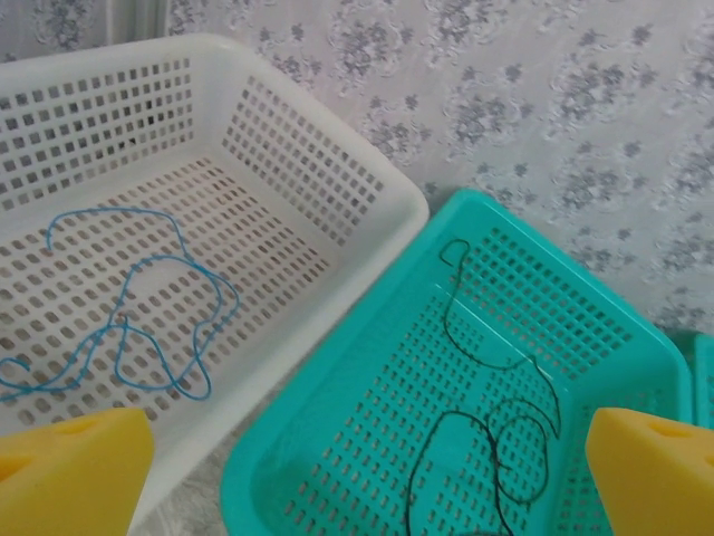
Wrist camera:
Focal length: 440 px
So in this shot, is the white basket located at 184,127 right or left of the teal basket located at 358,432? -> left
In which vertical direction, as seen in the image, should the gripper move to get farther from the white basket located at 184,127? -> down
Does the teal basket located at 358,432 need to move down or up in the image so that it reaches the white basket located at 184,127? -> up
